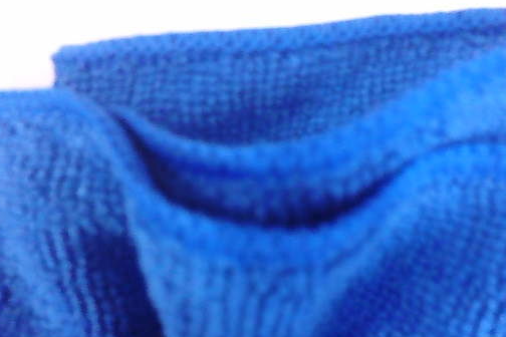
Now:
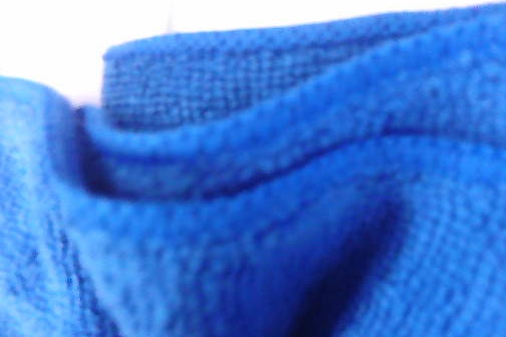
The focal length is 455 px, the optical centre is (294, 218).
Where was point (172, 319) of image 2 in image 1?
moved
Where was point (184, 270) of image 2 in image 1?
moved
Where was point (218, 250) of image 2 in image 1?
moved
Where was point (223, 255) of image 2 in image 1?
moved
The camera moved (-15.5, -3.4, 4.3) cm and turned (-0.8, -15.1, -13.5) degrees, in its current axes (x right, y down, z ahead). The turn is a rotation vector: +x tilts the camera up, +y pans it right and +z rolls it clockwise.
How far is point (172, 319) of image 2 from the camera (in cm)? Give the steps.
Match in image 1: it moved, so can't triangulate
Depth by eye ≈ 6.8 cm
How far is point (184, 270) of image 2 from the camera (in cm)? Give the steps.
Match in image 1: it moved, so can't triangulate
Depth by eye ≈ 6.6 cm
